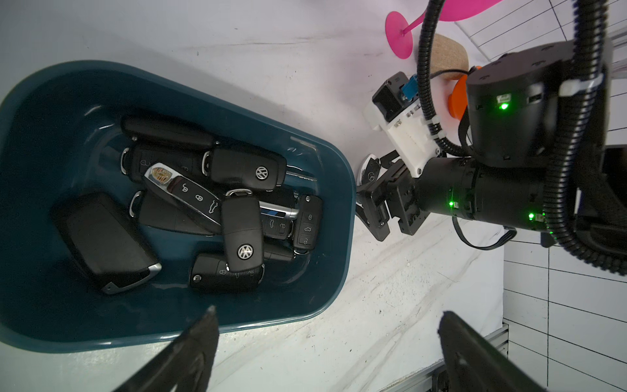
Input: how to center the jaws on the chrome-tipped fob at (166,183)? left or right, up or down, how much
Output: 124 mm to the left, 19 mm up
Input: Approach-axis distance from fingertips to the chrome-tipped fob at (166,183), please.
Output: approx. 97 mm
Input: How far is the car key at (310,203) from the end effector fingertips?
Output: approx. 176 mm
